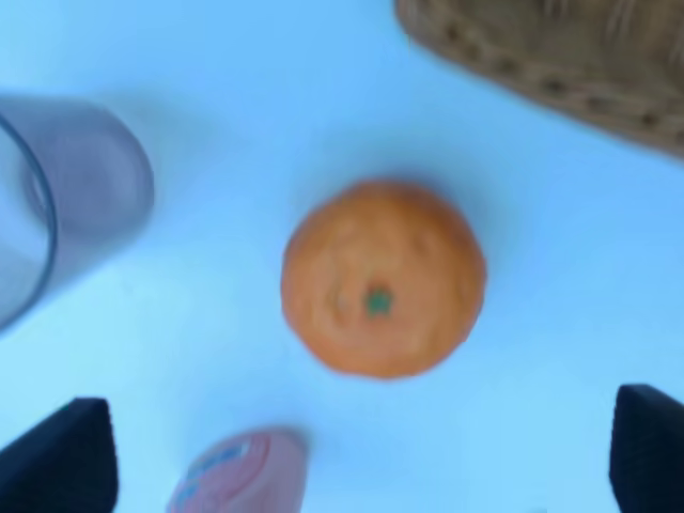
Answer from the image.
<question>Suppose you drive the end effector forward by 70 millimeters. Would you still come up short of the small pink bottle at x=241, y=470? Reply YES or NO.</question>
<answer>YES</answer>
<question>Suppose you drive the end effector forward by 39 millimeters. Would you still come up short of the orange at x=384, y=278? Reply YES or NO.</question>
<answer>YES</answer>
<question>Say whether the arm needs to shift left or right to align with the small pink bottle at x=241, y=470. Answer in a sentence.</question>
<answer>I'm going with left.</answer>
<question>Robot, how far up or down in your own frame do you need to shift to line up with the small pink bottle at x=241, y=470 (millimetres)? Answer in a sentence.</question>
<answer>Jog 96 millimeters down.</answer>
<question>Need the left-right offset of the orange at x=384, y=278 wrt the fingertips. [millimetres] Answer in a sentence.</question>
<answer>That's 10 millimeters right.</answer>
